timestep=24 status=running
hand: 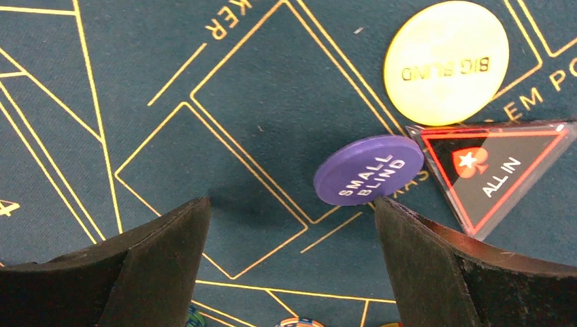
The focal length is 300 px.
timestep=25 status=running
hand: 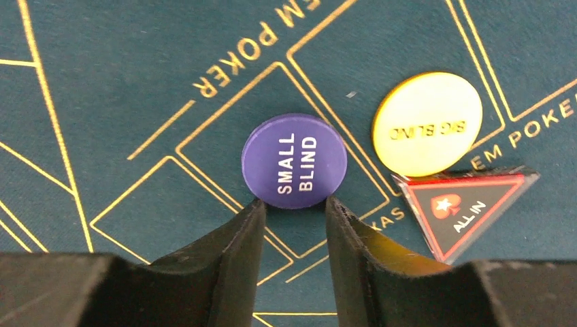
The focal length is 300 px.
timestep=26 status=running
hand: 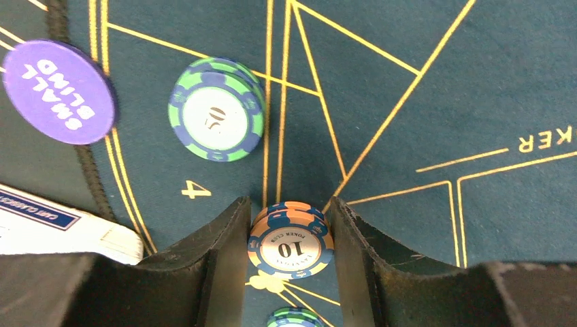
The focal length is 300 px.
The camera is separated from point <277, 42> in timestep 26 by 12 cm.
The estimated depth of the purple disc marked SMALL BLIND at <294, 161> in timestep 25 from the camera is 13 cm.
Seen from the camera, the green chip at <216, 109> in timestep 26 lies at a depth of 12 cm.
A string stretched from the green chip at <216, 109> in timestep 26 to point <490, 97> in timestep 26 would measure 11 cm.
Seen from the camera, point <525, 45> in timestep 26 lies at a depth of 11 cm.
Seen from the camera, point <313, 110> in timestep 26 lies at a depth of 13 cm.
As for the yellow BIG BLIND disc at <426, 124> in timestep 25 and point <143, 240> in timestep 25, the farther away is point <143, 240> in timestep 25.
